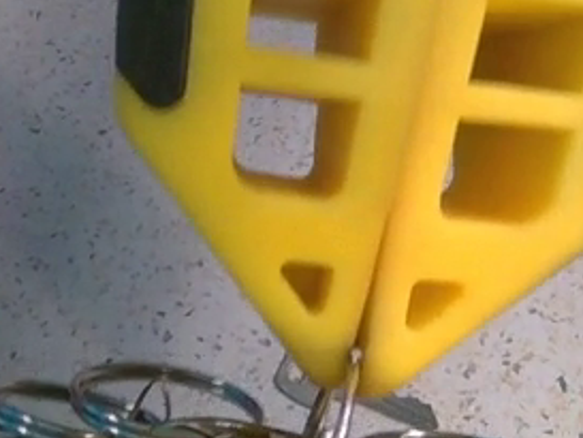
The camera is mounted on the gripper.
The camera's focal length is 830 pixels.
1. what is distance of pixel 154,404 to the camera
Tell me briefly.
Roughly 272 mm from the viewpoint.
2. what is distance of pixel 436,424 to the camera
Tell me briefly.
Roughly 256 mm from the viewpoint.
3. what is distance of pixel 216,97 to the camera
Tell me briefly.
Roughly 69 mm from the viewpoint.
